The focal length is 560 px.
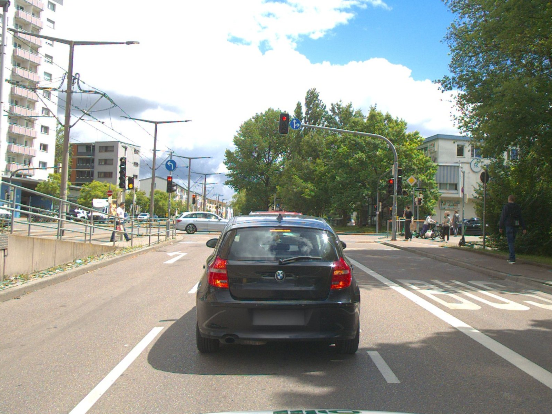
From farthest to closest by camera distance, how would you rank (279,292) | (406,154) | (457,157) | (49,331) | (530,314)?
(457,157) → (406,154) → (530,314) → (49,331) → (279,292)

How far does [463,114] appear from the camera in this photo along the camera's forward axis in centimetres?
2316

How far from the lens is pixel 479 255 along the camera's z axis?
1875 cm

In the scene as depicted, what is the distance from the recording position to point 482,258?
1731 cm

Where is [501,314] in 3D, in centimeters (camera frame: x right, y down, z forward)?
(342, 155, 838)

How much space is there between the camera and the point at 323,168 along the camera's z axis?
66442 millimetres

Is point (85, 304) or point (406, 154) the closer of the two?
point (85, 304)

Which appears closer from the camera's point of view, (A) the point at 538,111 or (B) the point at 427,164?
(A) the point at 538,111

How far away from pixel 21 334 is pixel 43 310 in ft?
5.29

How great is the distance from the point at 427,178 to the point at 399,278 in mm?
46405

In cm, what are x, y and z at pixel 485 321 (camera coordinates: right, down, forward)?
(295, 153, 778)

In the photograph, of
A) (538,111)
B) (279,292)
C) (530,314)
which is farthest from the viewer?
(538,111)

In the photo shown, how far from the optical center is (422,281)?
12.3m

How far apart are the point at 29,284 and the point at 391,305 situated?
249 inches

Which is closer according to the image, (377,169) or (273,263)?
(273,263)

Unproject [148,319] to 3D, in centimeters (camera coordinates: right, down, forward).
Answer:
(-172, 145, 758)

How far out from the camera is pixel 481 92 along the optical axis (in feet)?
54.2

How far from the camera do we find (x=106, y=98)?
1148 inches

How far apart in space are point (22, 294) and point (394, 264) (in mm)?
10384

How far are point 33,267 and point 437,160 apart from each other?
5677 centimetres

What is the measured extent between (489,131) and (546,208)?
757 cm

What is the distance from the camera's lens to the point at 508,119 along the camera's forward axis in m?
14.4

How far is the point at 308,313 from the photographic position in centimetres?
523
